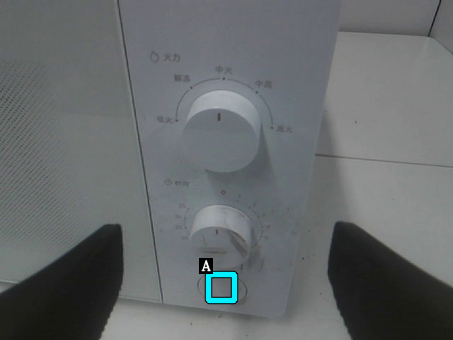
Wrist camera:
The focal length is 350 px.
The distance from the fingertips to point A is 0.147 m.
